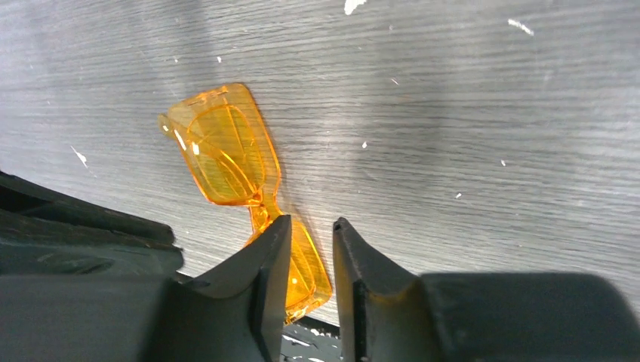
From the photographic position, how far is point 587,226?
129mm

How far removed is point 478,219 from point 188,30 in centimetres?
18.3

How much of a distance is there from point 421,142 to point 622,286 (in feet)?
0.326

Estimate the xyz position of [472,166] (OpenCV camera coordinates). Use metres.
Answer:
(0.068, -0.008, 0.141)

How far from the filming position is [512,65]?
0.397 ft

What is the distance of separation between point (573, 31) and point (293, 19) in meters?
0.111

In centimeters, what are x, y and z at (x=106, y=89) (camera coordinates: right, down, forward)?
(-15.5, -7.1, 23.9)

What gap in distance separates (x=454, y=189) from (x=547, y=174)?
0.036m

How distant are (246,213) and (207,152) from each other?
0.195 ft

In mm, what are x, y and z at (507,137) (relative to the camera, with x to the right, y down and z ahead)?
(77, -19, 131)

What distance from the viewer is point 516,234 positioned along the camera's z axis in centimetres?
14.3

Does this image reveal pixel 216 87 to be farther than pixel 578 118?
Yes

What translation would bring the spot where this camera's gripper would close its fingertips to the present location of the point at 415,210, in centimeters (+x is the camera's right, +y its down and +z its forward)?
(5.2, -0.6, 1.2)

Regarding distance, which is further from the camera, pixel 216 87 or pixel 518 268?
pixel 216 87

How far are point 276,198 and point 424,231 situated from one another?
0.088 metres

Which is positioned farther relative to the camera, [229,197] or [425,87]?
[229,197]

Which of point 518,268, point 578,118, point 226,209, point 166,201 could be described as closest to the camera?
point 578,118

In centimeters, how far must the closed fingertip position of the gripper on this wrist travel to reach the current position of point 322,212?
4.0

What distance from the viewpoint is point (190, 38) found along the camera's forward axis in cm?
18.6

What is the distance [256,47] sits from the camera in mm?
168

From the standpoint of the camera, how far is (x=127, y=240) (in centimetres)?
15.0

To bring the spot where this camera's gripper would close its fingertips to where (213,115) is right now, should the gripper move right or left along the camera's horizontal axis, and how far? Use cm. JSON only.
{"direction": "left", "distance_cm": 5.2}

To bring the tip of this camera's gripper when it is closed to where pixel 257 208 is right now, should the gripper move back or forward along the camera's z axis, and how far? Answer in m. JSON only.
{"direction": "forward", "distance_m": 0.036}

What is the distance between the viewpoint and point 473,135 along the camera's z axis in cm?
13.6

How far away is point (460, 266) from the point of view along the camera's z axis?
0.157m

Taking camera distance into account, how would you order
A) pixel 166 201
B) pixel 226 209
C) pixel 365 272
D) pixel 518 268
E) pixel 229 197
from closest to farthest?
pixel 365 272
pixel 518 268
pixel 229 197
pixel 226 209
pixel 166 201

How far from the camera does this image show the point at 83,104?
0.853 feet
